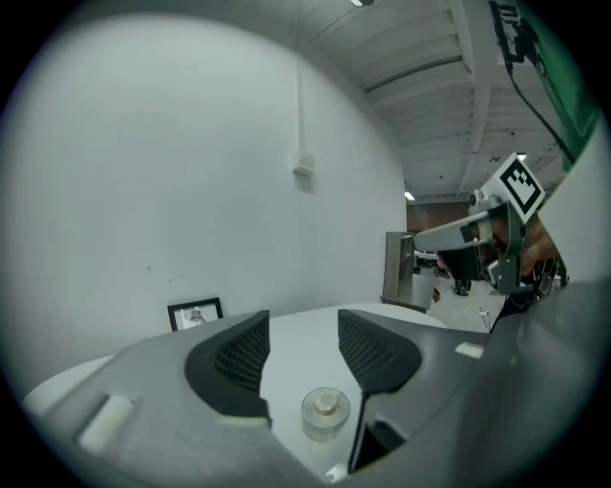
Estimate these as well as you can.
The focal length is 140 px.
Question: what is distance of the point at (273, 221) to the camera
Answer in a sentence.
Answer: In camera coordinates, the point at (273, 221) has a depth of 0.497 m.

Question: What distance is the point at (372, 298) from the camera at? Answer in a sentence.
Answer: The point at (372, 298) lies at roughly 1.105 m from the camera.

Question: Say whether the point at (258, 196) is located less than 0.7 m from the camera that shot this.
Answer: Yes.

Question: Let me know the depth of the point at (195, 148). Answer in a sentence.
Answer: From the look of it, the point at (195, 148) is 0.309 m from the camera.

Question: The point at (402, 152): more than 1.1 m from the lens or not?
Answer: Yes.

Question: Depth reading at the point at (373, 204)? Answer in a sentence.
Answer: The point at (373, 204) appears at a camera distance of 1.049 m.

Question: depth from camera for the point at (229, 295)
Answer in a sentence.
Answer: The estimated depth of the point at (229, 295) from the camera is 0.402 m.

